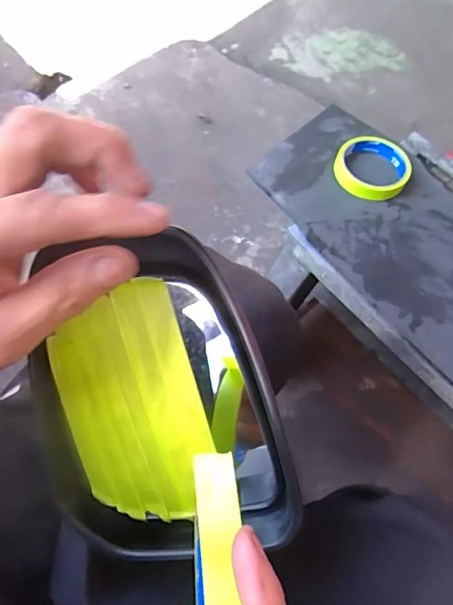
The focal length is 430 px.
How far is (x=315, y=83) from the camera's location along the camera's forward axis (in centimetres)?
113.9

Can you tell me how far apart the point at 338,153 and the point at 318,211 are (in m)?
0.091

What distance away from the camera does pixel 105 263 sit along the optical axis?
0.182m

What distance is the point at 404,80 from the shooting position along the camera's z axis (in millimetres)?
1186

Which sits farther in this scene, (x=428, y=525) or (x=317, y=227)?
(x=317, y=227)

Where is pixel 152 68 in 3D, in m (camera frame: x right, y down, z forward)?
(-0.182, -0.572, 1.052)

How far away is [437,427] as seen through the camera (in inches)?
28.70

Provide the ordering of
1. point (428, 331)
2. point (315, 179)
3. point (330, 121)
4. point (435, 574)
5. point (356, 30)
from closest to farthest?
1. point (435, 574)
2. point (428, 331)
3. point (315, 179)
4. point (330, 121)
5. point (356, 30)

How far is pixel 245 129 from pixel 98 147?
910 millimetres

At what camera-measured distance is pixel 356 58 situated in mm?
1163

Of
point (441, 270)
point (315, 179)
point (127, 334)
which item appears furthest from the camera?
point (315, 179)

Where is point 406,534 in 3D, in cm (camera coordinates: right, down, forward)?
(13.1, 16.7, 31.0)

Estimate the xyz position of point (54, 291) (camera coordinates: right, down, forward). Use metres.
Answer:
(-0.073, -0.004, 0.181)

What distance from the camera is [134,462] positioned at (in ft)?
0.907

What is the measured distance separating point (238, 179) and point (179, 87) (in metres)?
0.304

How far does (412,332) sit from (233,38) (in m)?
1.138

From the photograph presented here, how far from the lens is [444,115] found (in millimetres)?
1148

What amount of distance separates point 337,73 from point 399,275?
900mm

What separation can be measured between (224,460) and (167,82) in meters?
1.034

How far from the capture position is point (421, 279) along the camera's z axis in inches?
18.62

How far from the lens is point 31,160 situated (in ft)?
0.557

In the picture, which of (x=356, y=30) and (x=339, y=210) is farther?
(x=356, y=30)

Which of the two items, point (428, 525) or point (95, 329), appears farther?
point (428, 525)
